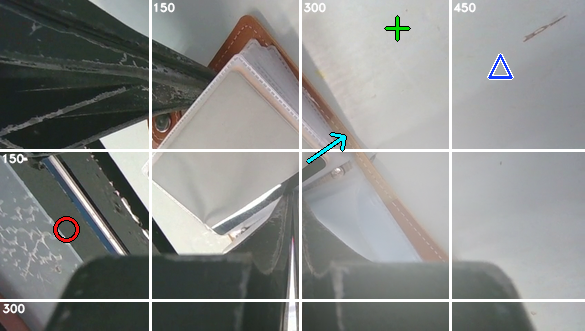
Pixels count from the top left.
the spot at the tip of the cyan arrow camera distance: 5.1in.
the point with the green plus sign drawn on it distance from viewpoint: 4.2in.
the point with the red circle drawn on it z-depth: 10.8in.
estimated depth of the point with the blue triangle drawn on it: 3.9in.
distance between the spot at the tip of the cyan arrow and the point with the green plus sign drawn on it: 1.8in.
